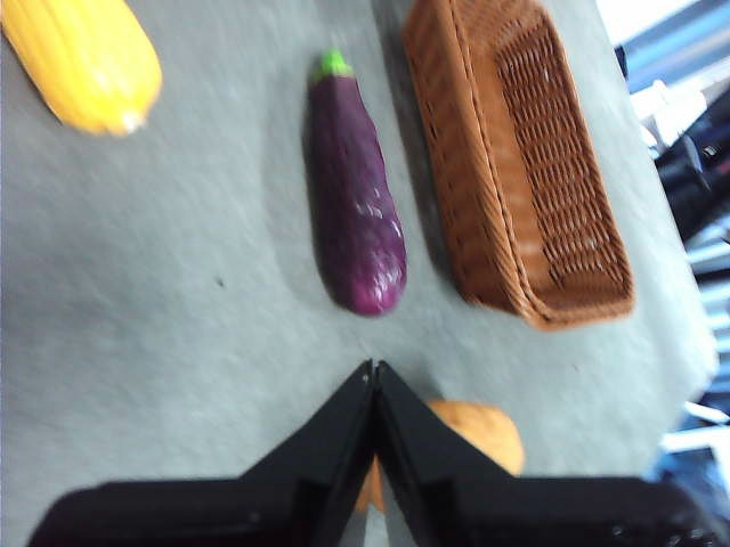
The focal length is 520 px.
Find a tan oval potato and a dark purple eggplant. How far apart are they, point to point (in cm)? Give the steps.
Tan oval potato: at (478, 426), depth ≈ 25.4 cm
Dark purple eggplant: at (355, 199), depth ≈ 27.0 cm
Gap across the image ≈ 12.9 cm
Depth gap = 27.0 − 25.4 = 1.6 cm
Straight-line distance = √(gap across the image² + depth gap²) = √(12.9² + 1.6²) = 13.0 cm
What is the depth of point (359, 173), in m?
0.277
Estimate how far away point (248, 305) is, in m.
0.247
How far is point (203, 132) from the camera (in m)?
0.259
